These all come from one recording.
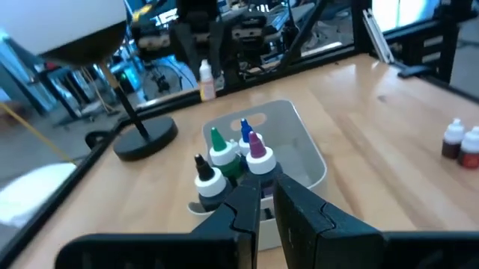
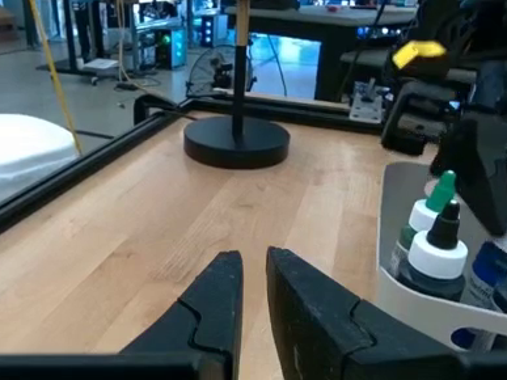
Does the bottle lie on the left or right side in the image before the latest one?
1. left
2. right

2

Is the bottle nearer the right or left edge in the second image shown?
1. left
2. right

2

